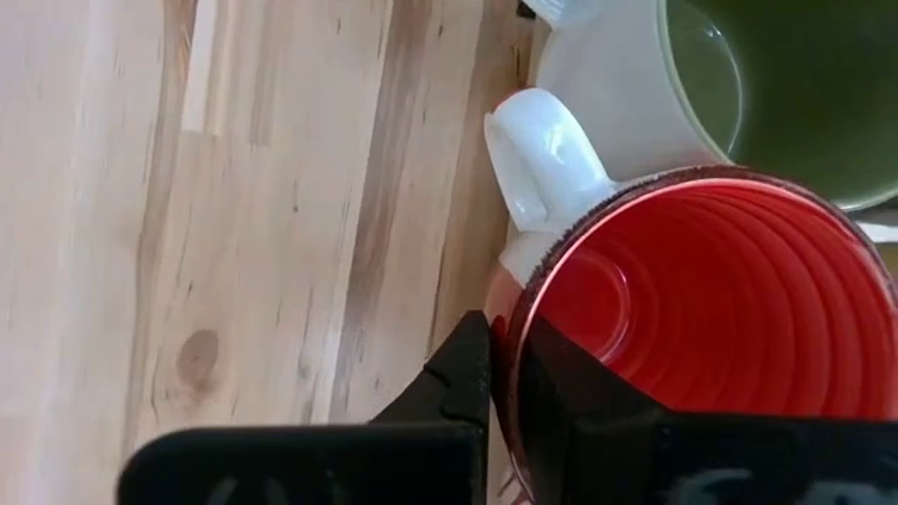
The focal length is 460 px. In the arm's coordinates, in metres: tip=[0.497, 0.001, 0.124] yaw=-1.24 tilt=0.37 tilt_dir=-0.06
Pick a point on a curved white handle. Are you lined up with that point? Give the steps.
Curved white handle: at (553, 180)
Going straight down, the gripper lands at: (441, 284)
Gap right in the image ≈ 0.011 m
Gap up in the image ≈ 0.036 m
Image right, in the arm's axes = (cos(yaw), sin(yaw)) = (cos(-1.24), sin(-1.24)) = (0.325, -0.946)
Image up, in the arm's axes = (-sin(yaw), cos(yaw)) = (0.946, 0.325)
Move = gap right × image right + gap up × image up = 0.011 × (0.325, -0.946) + 0.036 × (0.946, 0.325) = (0.038, 0.001) m
New position = tip + move = (0.497, 0.001) + (0.038, 0.001) = (0.535, 0.002) m
Distance to move = √(0.038² + 0.001²) = 0.038 m
Lined up (within 0.02 m)? 0.038 ≥ 0.02, so no
